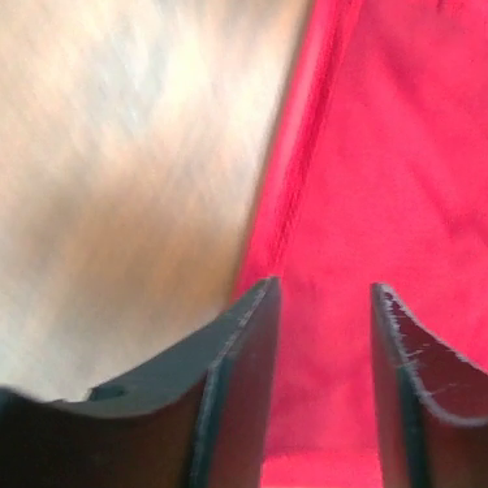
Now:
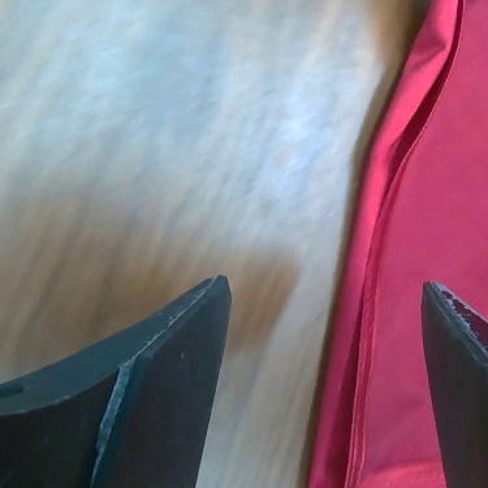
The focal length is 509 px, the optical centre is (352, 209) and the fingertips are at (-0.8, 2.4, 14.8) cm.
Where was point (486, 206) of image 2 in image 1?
[409, 207]
